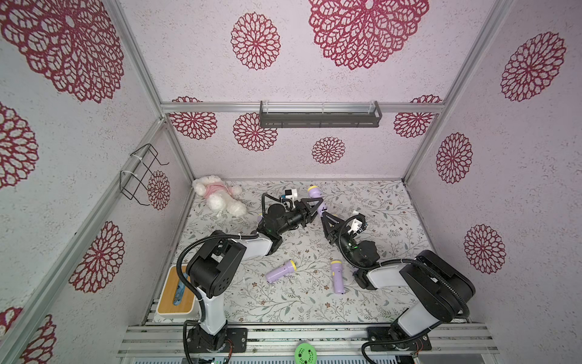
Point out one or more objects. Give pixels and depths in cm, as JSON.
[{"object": "purple flashlight", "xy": [290, 266], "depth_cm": 88.6}, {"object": "green tape roll front", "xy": [304, 353], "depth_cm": 69.2}, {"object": "purple flashlight", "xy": [336, 266], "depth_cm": 88.9}, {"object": "aluminium base rail", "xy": [155, 339], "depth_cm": 77.2}, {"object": "white plush teddy bear", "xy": [219, 197], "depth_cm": 93.2}]
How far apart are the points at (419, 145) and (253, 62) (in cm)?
85.1
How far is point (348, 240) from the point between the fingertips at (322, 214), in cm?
12.7
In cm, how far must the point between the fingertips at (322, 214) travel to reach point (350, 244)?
14.1
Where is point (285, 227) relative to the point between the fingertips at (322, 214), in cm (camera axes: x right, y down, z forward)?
-12.9, 4.6, -3.1
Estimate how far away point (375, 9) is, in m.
0.715
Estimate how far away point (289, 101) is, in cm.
94.3
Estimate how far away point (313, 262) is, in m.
0.932
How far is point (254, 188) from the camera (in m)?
1.199
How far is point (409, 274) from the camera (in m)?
0.495
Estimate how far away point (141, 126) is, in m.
0.854
